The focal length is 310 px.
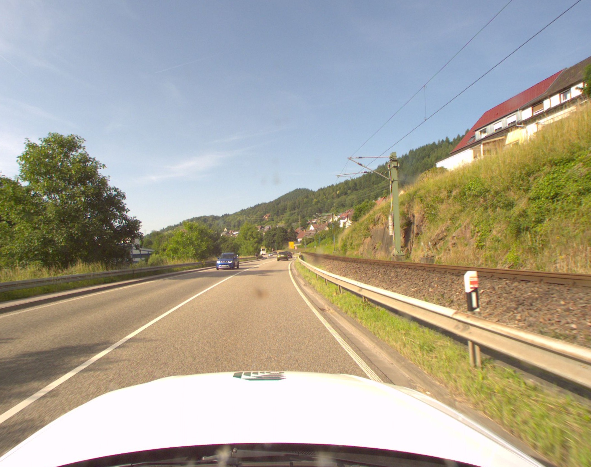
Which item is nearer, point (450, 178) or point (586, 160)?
point (586, 160)

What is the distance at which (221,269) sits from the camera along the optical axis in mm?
26268

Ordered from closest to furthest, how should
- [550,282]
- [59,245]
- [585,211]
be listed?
[550,282] → [585,211] → [59,245]

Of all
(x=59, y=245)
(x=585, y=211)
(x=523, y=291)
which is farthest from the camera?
(x=59, y=245)

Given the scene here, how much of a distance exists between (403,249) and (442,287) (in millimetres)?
17812

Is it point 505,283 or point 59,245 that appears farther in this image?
point 59,245

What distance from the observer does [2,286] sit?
350 inches

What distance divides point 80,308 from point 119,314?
4.37ft

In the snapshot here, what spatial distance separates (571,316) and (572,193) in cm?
885

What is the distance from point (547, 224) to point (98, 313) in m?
14.7

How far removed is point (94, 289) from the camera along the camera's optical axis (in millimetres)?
11212

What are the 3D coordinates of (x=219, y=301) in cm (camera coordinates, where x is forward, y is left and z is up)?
(919, 238, -205)

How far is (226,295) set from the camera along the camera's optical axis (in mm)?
10416

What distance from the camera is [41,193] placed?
15.5 metres

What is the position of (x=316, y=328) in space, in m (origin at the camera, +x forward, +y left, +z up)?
(6.14, -0.35, -1.84)

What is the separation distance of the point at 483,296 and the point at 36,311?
33.5 ft

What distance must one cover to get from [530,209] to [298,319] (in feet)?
36.0

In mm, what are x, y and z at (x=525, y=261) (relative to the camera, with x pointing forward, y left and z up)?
(12797, -8313, -1074)

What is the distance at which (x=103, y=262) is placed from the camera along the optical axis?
58.9 feet

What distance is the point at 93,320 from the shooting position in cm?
620

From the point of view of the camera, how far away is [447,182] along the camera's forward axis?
2120 cm

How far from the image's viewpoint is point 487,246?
14794mm

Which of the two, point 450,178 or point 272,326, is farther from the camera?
point 450,178
